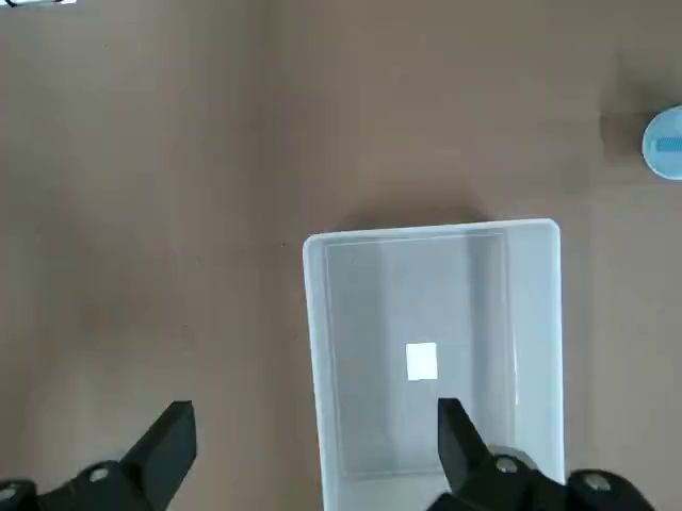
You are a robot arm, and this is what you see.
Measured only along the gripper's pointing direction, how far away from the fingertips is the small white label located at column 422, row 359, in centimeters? 32.8 cm
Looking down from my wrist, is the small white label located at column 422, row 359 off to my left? no
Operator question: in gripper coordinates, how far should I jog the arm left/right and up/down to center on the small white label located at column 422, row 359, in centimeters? 10.3 cm right, 10.6 cm down
